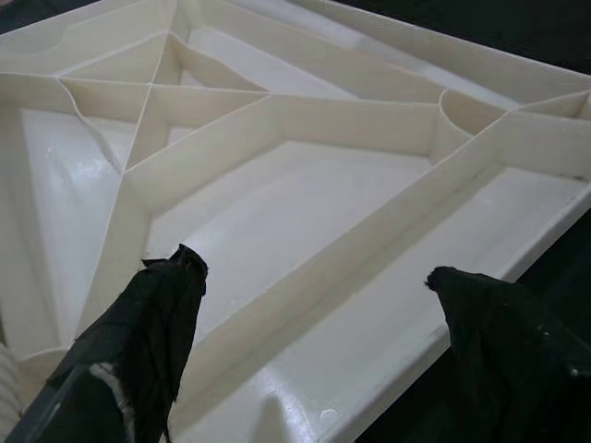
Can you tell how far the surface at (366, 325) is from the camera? 5.8 in
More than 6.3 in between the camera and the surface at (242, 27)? Yep
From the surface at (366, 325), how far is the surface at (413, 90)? 5.9 in
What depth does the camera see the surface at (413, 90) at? 9.0 in
